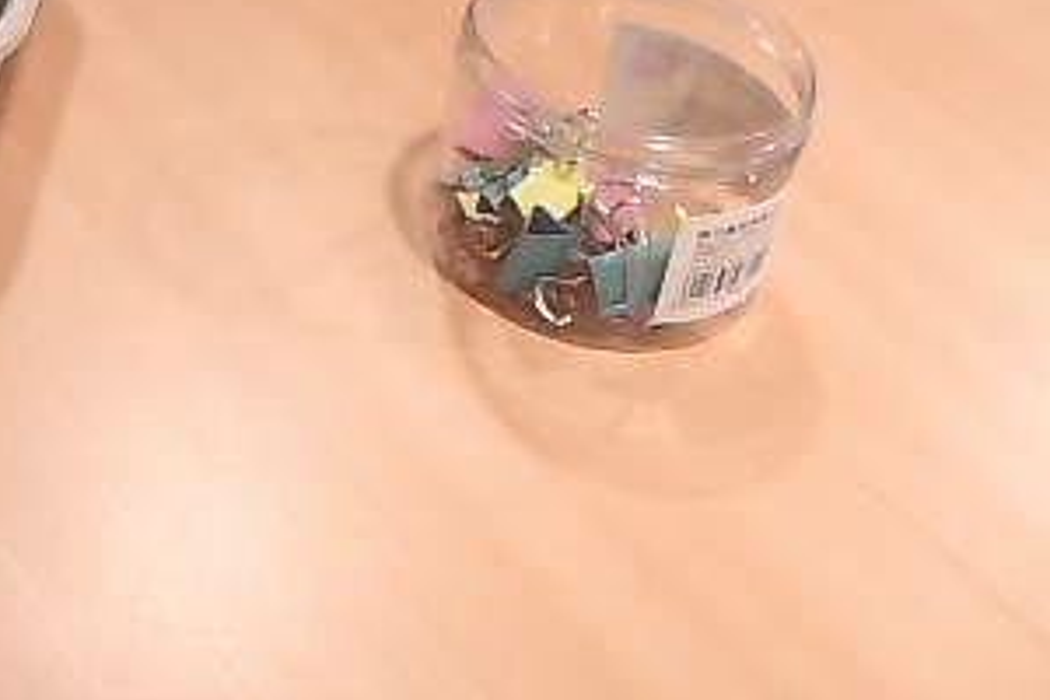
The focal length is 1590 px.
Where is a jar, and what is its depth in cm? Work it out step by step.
Pixel: (628, 110)
Edge pixels: (448, 105), (782, 196)
Apparent size = √((782 − 448)² + (196 − 105)²) = 346 px
True size ≈ 9.4 cm
Depth = focal length × true size / apparent size = 1590 × 9.4 / 346 = 43.2 cm
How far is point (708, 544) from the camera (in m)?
0.39
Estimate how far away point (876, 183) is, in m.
0.53
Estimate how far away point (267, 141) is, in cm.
47.4
